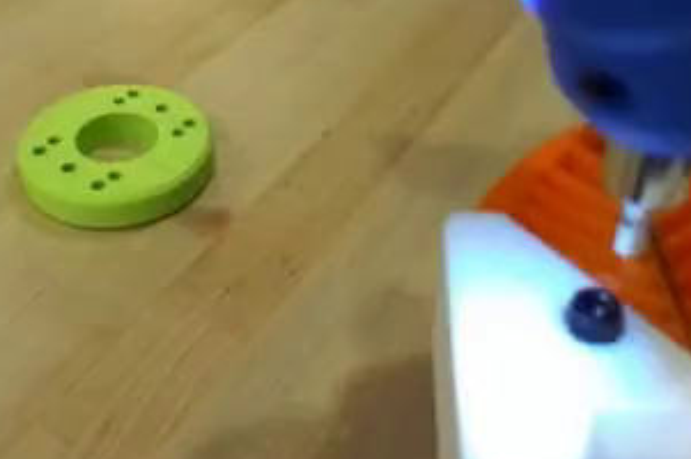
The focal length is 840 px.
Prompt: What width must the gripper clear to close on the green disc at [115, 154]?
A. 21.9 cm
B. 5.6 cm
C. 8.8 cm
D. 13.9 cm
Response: C.

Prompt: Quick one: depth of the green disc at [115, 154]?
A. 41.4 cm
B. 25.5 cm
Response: A.

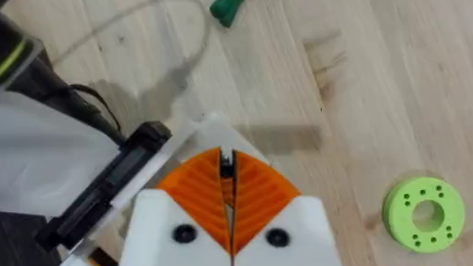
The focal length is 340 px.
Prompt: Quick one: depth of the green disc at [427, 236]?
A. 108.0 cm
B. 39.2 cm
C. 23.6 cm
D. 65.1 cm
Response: B.

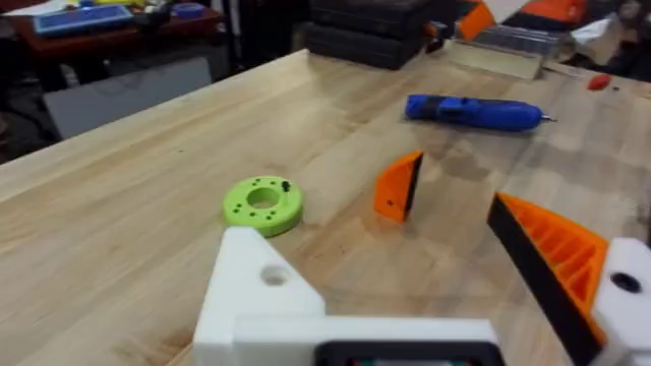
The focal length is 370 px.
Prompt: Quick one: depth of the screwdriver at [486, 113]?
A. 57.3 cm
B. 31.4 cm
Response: A.

